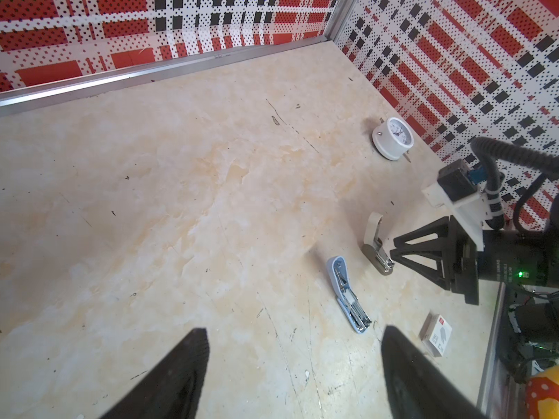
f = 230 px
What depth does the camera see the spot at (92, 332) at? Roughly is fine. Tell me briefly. 25 centimetres from the camera.
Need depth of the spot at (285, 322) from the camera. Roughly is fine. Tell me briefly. Somewhere near 31 centimetres.
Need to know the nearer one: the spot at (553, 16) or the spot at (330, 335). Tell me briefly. the spot at (330, 335)
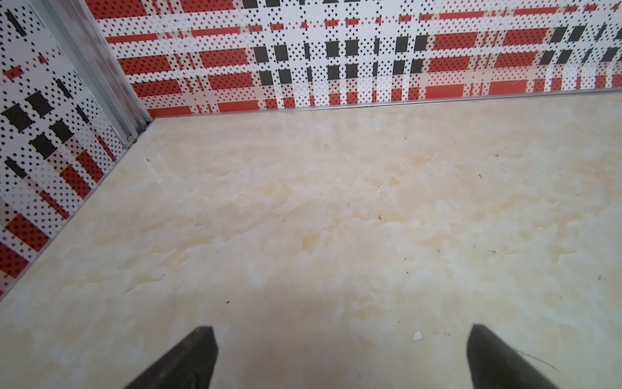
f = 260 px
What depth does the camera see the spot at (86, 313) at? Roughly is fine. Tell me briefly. 23 centimetres from the camera.
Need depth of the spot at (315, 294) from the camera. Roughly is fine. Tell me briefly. Somewhere near 21 centimetres.
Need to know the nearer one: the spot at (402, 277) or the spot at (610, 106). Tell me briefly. the spot at (402, 277)
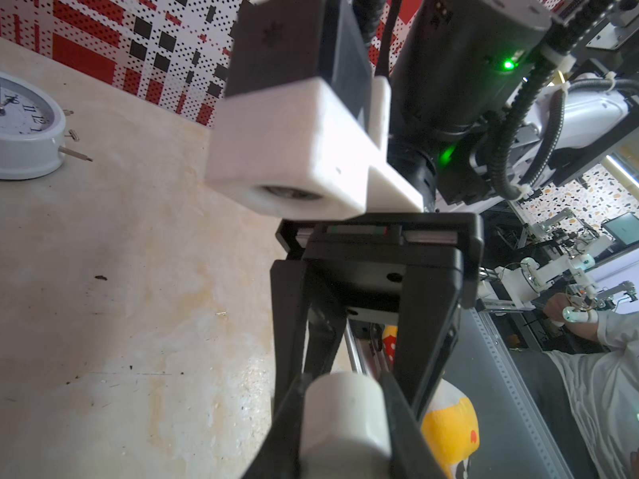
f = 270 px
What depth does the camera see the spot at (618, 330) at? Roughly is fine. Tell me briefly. 78 centimetres from the camera.
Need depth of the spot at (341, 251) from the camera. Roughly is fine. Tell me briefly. Somewhere near 12 centimetres.
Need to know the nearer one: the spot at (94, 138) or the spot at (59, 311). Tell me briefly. the spot at (59, 311)
